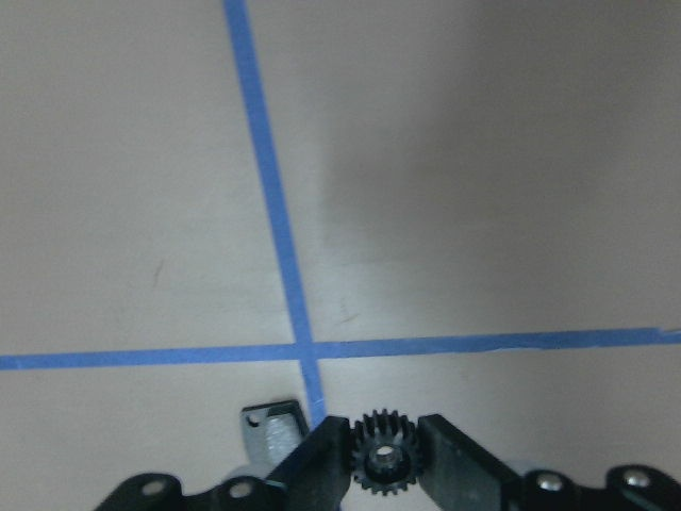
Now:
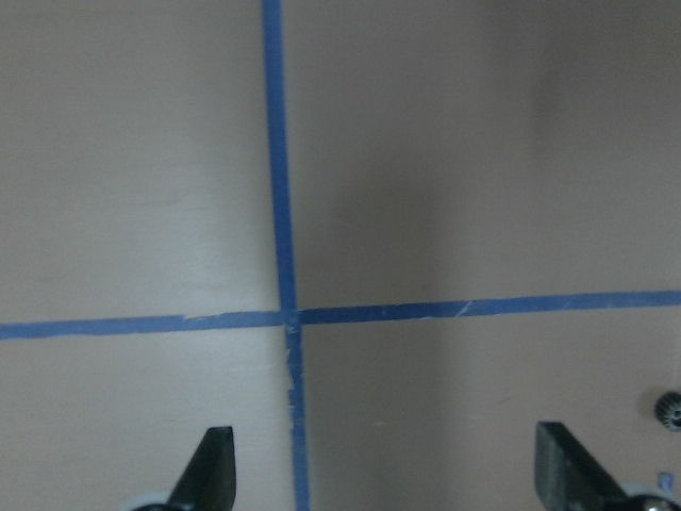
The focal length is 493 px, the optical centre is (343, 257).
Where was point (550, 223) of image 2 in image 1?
out of view
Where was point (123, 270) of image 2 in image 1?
[589, 277]
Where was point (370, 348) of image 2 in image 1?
out of view
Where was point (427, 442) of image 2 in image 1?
out of view
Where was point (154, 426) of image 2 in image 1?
[584, 450]
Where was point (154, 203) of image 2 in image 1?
[649, 194]
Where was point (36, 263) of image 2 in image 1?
[480, 269]
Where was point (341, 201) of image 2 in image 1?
out of view
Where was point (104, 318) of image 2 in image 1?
[551, 332]
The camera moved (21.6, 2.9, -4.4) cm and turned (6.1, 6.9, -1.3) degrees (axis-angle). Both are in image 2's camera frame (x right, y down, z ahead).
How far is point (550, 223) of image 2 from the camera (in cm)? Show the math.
In image 1: out of view, so can't triangulate
Depth by eye ≈ 28.4 cm
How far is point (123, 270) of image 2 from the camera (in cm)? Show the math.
In image 1: (589, 277)
Lens distortion: small
Corrected for the turn = (589, 277) rotated by (-6.1, -6.9, 1.3) degrees = (520, 332)
Parallax in x = 520 - 123 = 397 px
Pixels from centre = 520 - 343 = 177 px
Depth = (focal length · move right - pixels from centre · move ahead) / parallax = (493 · 21.6 - 177 · (-4.4)) / 397 = (10648.8 - (-778.8)) / 397 = 11427.6 / 397 = 28.8 cm
